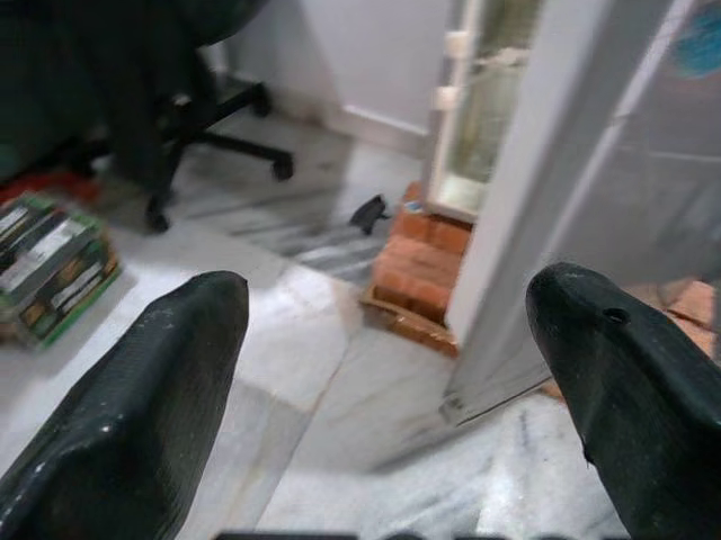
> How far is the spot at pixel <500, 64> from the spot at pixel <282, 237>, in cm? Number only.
63.5
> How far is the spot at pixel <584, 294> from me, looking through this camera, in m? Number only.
0.080
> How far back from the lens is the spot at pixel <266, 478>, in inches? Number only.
28.8
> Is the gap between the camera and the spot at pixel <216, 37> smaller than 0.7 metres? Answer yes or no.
No
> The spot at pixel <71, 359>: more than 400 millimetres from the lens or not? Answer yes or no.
Yes
